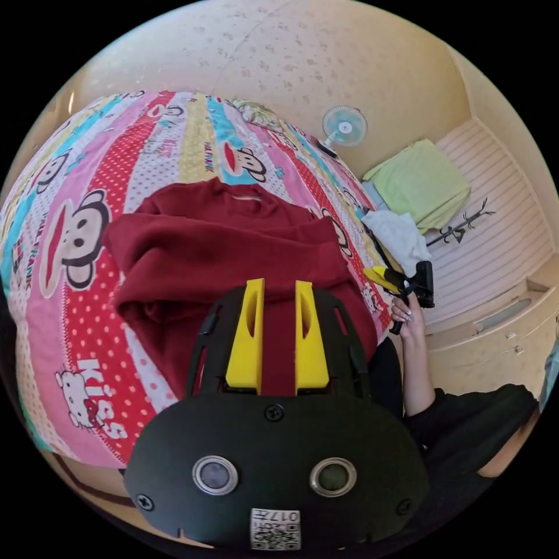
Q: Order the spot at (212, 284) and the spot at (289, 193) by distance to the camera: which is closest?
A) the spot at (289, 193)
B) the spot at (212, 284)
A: B
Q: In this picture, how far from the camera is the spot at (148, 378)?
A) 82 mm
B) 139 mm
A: B
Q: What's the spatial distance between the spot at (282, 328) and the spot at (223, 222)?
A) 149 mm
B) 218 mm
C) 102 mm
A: B
